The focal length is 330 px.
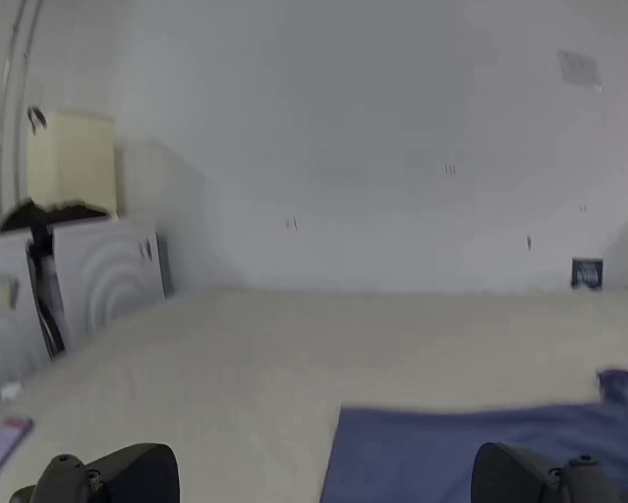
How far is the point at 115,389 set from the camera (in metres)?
0.530

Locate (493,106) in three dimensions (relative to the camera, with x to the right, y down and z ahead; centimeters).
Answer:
(72.7, -62.8, 114.7)

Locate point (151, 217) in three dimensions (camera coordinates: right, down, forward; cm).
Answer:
(-79.8, -18.6, 149.1)

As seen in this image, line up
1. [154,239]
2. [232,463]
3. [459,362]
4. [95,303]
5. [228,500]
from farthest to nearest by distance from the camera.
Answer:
1. [154,239]
2. [95,303]
3. [459,362]
4. [232,463]
5. [228,500]

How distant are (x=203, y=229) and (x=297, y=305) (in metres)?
0.640

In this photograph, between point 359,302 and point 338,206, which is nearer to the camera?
point 359,302

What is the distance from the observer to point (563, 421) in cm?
33.1

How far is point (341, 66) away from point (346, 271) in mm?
871

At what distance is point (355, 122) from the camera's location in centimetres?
126.4

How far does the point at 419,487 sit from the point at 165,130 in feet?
5.457

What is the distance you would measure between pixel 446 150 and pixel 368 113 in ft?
1.130

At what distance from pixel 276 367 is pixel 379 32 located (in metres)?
1.367

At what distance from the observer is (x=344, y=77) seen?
1251 millimetres

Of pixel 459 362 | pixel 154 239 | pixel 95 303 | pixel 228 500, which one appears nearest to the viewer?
pixel 228 500

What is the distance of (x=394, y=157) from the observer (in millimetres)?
1248

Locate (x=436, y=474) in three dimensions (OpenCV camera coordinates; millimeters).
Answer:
(144, 258, 302)

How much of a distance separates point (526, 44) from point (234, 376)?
5.551ft

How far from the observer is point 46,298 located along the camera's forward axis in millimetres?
816

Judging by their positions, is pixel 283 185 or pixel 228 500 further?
pixel 283 185

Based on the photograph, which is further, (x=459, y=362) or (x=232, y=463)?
(x=459, y=362)

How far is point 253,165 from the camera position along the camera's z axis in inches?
53.64

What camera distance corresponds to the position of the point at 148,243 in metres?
1.335

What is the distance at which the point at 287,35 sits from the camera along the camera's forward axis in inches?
50.17
